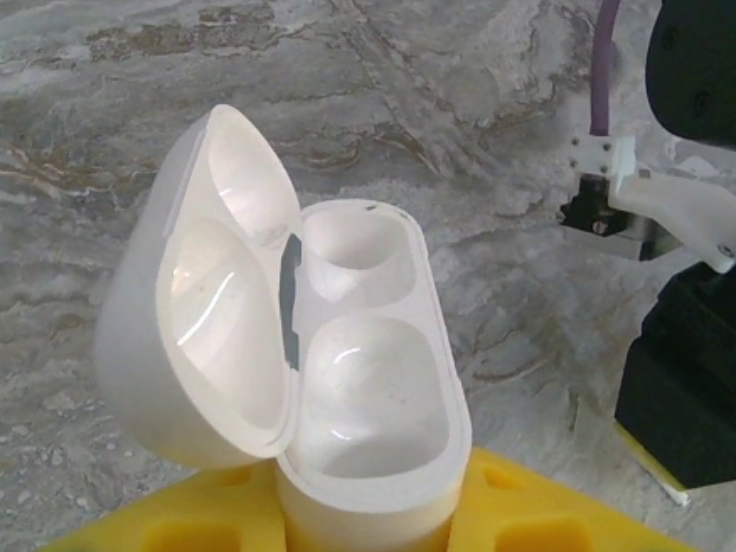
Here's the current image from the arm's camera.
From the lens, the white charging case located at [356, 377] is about 3.1in away.
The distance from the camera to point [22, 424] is 9.4in.
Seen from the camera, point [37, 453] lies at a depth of 9.2in.
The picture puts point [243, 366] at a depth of 2.7in.
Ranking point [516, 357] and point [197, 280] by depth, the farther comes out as point [516, 357].
